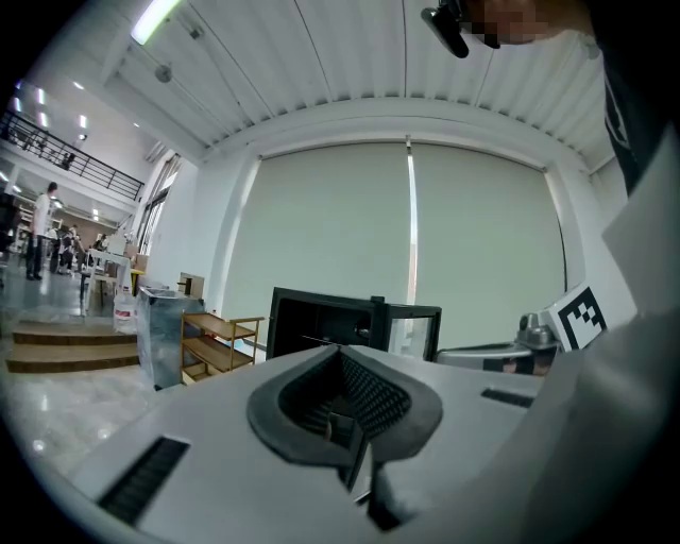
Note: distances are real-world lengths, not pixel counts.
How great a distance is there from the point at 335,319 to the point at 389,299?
1.738 feet

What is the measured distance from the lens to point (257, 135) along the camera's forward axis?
4.982 ft

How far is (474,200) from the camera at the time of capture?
1.075 m

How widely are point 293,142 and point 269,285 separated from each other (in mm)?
1622

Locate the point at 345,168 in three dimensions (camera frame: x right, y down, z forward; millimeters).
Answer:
(89, -978, 1417)

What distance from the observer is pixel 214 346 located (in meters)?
1.092

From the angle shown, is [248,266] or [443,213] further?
[248,266]

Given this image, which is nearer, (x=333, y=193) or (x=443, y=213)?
(x=443, y=213)

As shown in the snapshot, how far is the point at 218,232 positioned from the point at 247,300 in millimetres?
766

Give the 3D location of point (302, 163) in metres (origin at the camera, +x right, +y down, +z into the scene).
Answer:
(-0.381, -1.164, 1.564)

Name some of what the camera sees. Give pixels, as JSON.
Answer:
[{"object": "wooden shelf", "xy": [219, 338]}]

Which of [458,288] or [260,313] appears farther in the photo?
[260,313]

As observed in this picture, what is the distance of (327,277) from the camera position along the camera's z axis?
1265 mm

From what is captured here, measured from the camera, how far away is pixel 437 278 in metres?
1.065

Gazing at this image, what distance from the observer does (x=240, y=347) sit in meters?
1.338

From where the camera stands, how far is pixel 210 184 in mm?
1654

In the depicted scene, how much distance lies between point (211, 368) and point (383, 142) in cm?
285.4

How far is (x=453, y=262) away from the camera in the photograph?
41.42 inches
